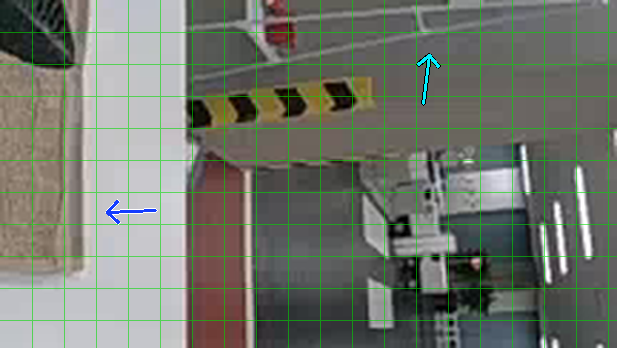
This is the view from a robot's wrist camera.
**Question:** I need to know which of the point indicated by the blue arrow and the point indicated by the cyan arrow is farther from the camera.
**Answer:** I think the point indicated by the cyan arrow.

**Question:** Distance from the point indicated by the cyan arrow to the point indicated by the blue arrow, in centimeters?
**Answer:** Looks like 183 centimeters.

